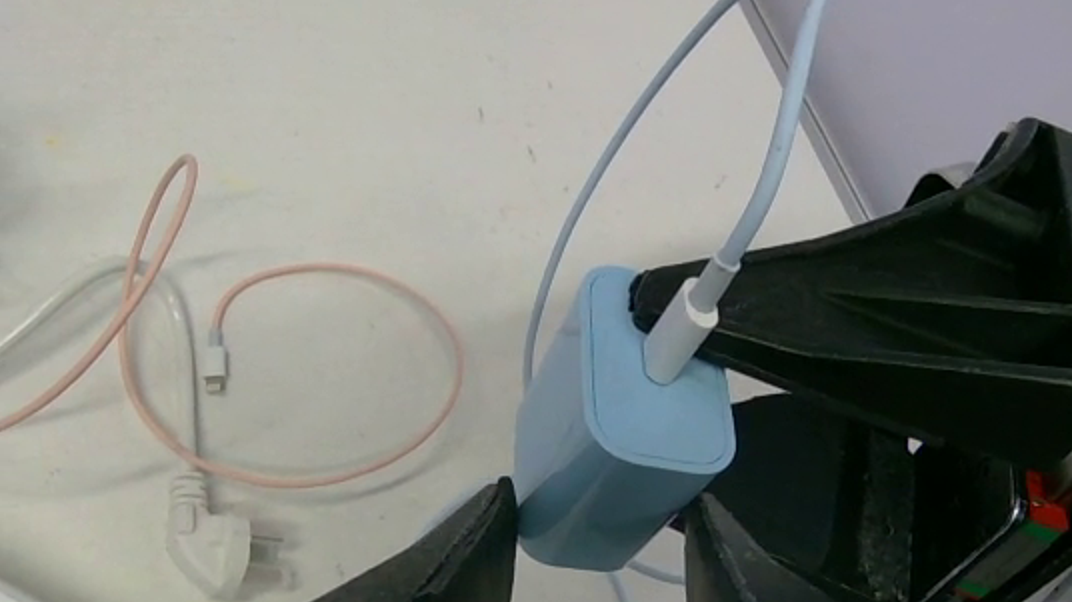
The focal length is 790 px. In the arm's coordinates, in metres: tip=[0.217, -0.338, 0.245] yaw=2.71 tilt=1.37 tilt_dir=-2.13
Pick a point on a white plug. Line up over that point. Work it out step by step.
White plug: at (215, 547)
Going straight down, the gripper lands at: (600, 506)
Error right in the picture ≈ -0.050 m
Error up in the picture ≈ 0.032 m (as if seen from straight overhead; perspective puts the point's pixel below the landing spot)
Picture right, in the arm's axes = (cos(yaw), sin(yaw)) = (cos(2.71), sin(2.71)) = (-0.908, 0.418)
Picture up, in the arm's axes = (-sin(yaw), cos(yaw)) = (-0.418, -0.908)
Move = error right · picture right + error up · picture up = -0.050 · (-0.908, 0.418) + 0.032 · (-0.418, -0.908) = (0.032, -0.050) m
Goal = tip + move = (0.217, -0.338) + (0.032, -0.050) = (0.249, -0.388) m
Length of the move = √(0.032² + (-0.050)²) = 0.059 m
Lined up before moving (within 0.02 m)? 0.059 ≥ 0.02, so no
